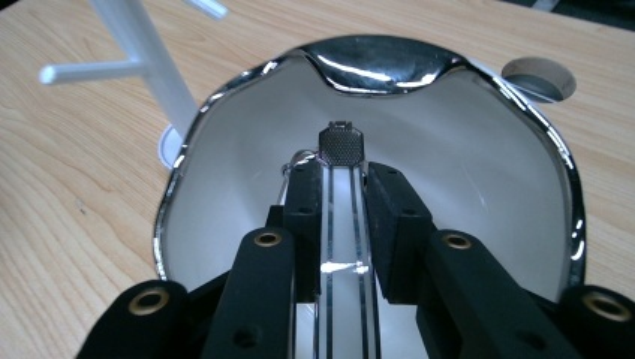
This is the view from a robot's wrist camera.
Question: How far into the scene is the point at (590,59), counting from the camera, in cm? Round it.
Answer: Roughly 24 cm from the viewpoint.

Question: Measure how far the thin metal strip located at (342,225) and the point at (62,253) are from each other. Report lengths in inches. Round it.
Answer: roughly 8 in

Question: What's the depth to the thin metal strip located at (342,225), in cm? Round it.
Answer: Roughly 9 cm.

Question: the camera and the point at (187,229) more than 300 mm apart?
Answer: no

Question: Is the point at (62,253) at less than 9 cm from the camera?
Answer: no

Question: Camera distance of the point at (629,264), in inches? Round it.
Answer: Roughly 7 in from the viewpoint.

